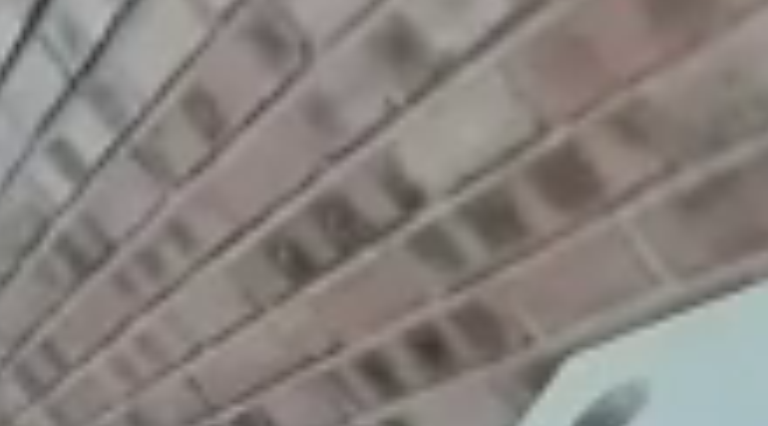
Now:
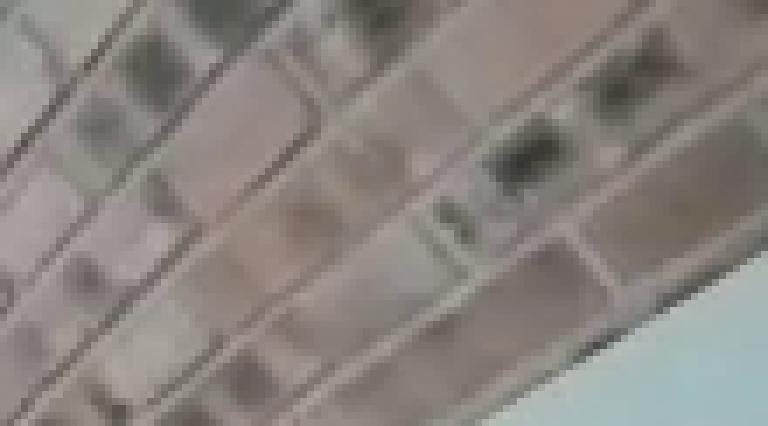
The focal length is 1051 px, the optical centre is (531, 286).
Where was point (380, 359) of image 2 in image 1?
[729, 167]
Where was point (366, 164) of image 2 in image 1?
out of view
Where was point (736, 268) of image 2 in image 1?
out of view
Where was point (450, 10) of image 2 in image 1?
out of view
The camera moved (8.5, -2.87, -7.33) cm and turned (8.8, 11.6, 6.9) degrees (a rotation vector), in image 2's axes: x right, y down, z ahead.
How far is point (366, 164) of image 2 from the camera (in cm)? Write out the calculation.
Same point in image 1: out of view, so can't triangulate
Estimated depth ≈ 58.9 cm
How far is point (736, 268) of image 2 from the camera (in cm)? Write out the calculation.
Same point in image 1: out of view, so can't triangulate
Estimated depth ≈ 55.4 cm
